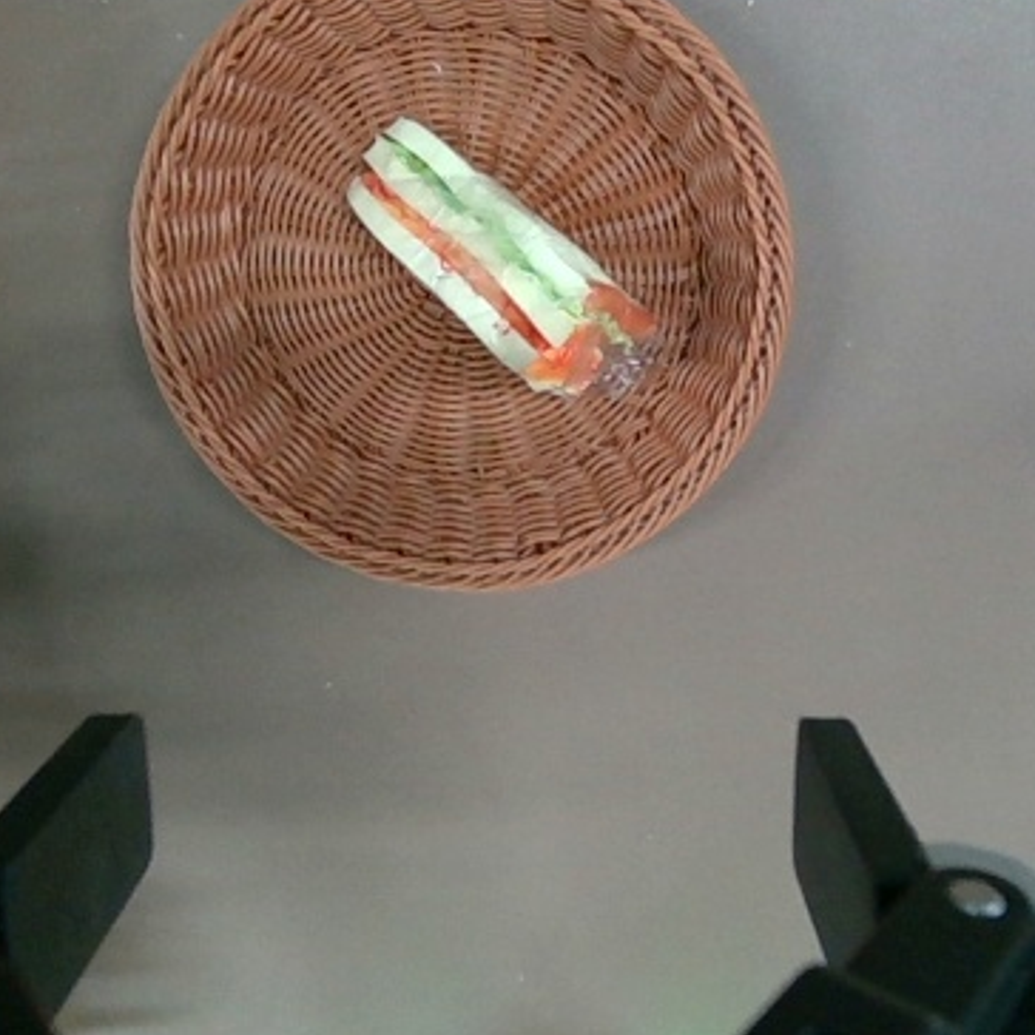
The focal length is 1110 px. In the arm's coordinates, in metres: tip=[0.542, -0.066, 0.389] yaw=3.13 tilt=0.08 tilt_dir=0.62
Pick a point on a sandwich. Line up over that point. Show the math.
Sandwich: at (493, 257)
Where the gripper would land: (569, 373)
Error right in the image ≈ -0.031 m
Error up in the image ≈ 0.043 m
Image right, in the arm's axes = (cos(yaw), sin(yaw)) = (cos(3.13), sin(3.13)) = (-1.000, 0.012)
Image up, in the arm's axes = (-sin(yaw), cos(yaw)) = (-0.012, -1.000)
Move = error right × image right + error up × image up = -0.031 × (-1.000, 0.012) + 0.043 × (-0.012, -1.000) = (0.030, -0.043) m
Goal = tip + move = (0.542, -0.066) + (0.030, -0.043) = (0.572, -0.109) m
Length of the move = √(0.030² + (-0.043)²) = 0.052 m
Already lined up (within 0.02 m)? 0.052 ≥ 0.02, so no
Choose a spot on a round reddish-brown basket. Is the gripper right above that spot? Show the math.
Round reddish-brown basket: at (274, 336)
Where the gripper would land: (569, 373)
Error right in the image ≈ -0.151 m
Error up in the image ≈ -0.005 m (as if seen from straight overhead; perspective puts the point's pixel above the landing spot)
Image right, in the arm's axes = (cos(yaw), sin(yaw)) = (cos(3.13), sin(3.13)) = (-1.000, 0.012)
Image up, in the arm's axes = (-sin(yaw), cos(yaw)) = (-0.012, -1.000)
Move = error right × image right + error up × image up = -0.151 × (-1.000, 0.012) + (-0.005) × (-0.012, -1.000) = (0.151, 0.003) m
Goal = tip + move = (0.542, -0.066) + (0.151, 0.003) = (0.693, -0.063) m
Length of the move = √(0.151² + 0.003²) = 0.151 m
Lined up (within 0.02 m)? 0.151 ≥ 0.02, so no
